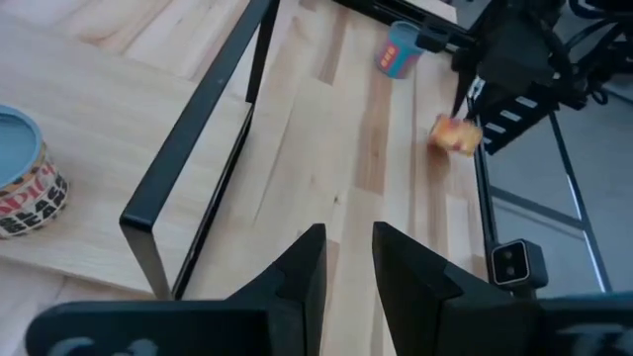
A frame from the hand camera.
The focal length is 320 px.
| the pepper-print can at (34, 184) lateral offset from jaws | left: 17.7 cm |
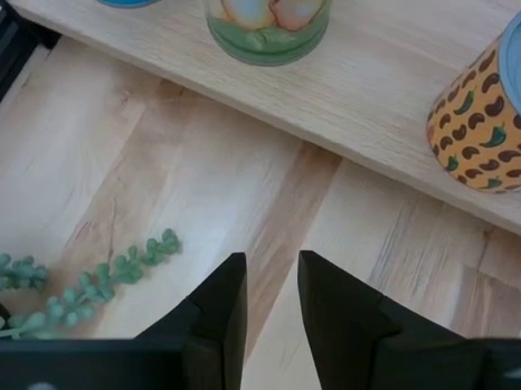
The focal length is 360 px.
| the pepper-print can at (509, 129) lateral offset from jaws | right: 8.9 cm |
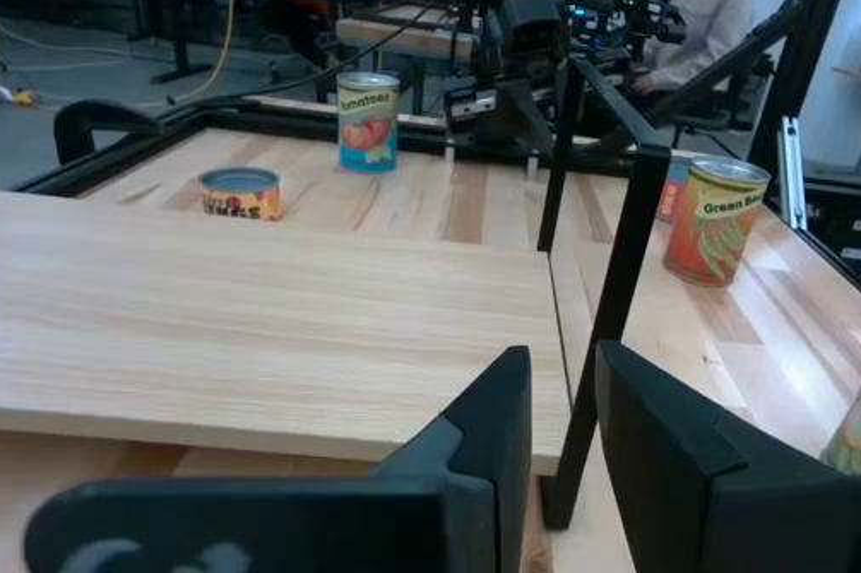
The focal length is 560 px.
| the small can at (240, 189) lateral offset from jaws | left: 24.2 cm |
